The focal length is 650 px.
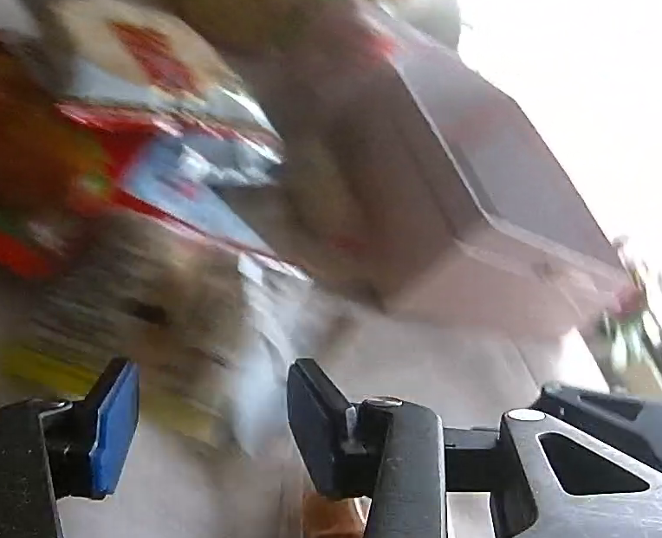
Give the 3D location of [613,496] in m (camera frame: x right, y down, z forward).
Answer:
(0.037, 0.029, 0.074)

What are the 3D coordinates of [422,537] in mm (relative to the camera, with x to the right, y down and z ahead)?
(12, 31, 72)

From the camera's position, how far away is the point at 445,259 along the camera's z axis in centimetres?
30.0

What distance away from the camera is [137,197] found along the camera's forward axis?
219mm

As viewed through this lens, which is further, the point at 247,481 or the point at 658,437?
the point at 658,437

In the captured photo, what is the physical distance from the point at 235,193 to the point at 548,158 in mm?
287

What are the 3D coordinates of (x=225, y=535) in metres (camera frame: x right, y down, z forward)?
(-0.029, 0.082, 0.184)

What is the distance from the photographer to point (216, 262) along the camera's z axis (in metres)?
0.196

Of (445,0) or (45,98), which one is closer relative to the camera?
(45,98)

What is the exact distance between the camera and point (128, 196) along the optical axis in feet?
0.705

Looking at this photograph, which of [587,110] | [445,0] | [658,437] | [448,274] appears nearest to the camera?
[658,437]

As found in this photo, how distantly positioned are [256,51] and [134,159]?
198 mm

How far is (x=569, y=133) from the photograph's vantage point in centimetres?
255.8

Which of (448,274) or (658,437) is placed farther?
(448,274)

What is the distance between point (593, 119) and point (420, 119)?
8.157ft

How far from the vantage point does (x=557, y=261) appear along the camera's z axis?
13.50 inches

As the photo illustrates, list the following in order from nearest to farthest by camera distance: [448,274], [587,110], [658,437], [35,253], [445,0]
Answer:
[35,253]
[658,437]
[448,274]
[445,0]
[587,110]

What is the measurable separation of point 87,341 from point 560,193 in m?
0.388

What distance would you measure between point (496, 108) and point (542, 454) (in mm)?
465

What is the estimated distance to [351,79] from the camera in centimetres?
35.0

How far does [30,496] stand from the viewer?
0.226 feet

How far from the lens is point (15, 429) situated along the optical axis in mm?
84

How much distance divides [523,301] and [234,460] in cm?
22.2
